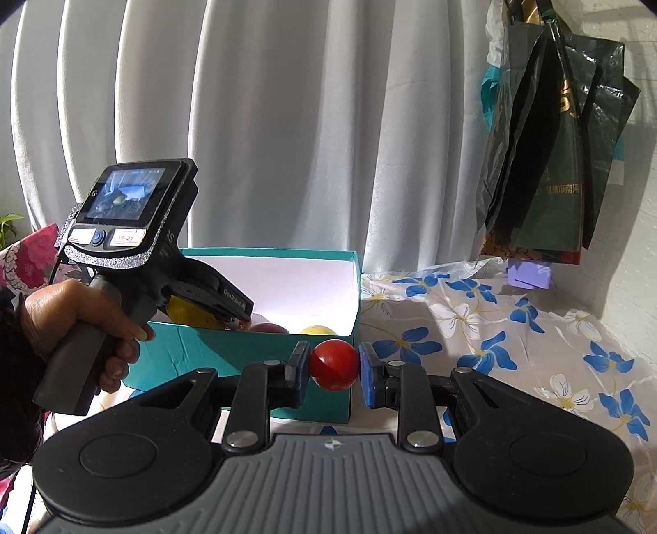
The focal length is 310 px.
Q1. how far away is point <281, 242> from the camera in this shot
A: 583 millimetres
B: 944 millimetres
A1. A

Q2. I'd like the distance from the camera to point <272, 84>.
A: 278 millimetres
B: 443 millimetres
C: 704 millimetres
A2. B

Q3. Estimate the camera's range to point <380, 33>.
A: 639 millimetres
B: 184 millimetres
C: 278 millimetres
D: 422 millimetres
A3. D

